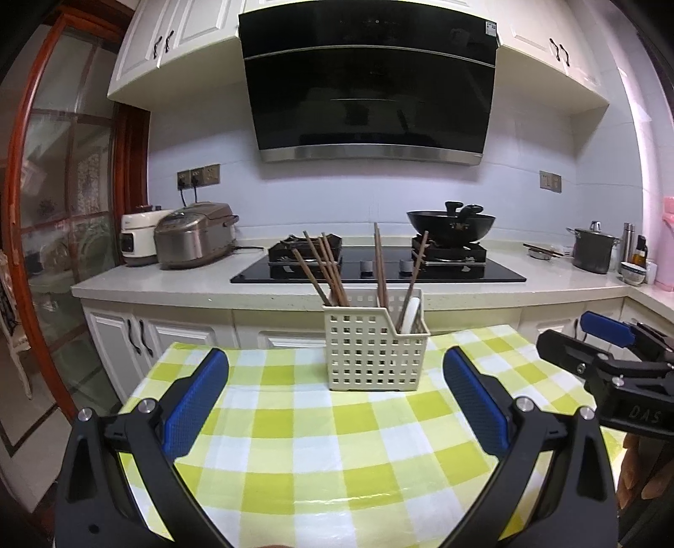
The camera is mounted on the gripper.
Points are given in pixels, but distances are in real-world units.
1. Please compute the straight-line distance between pixel (397, 225) and pixel (177, 401).
1093 millimetres
2. I'd like to know the distance between pixel (215, 207) and pixel (316, 328).
608 millimetres
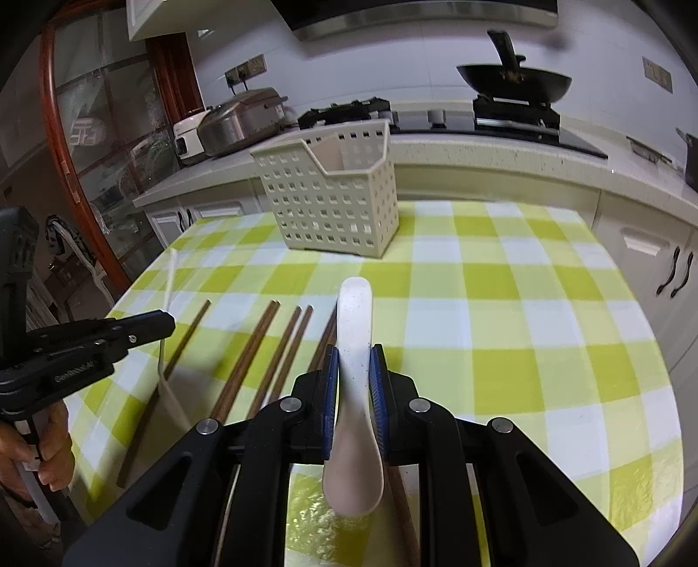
3. Please compute the straight-line distance between pixel (244, 137) and pixel (396, 66).
594 millimetres
4. I'd like to know the distance between pixel (563, 161) and pixel (414, 428).
436 millimetres
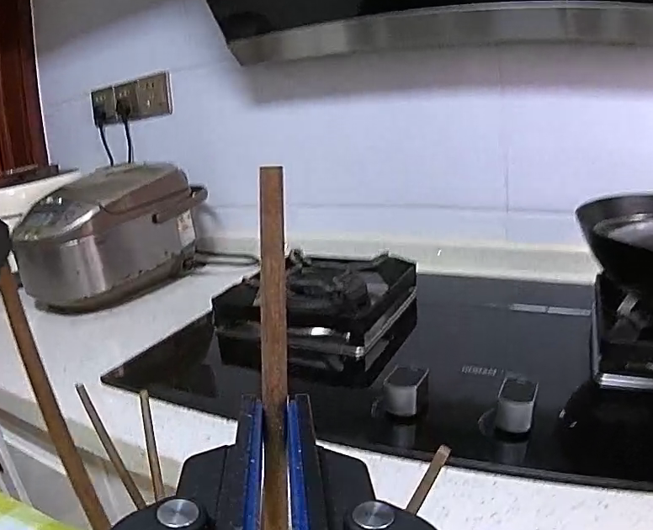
5. Please compute the straight-line distance between pixel (513, 501) and pixel (78, 174).
1071 millimetres
6. I'd like to know the distance between pixel (244, 332) and pixel (40, 475).
396 millimetres
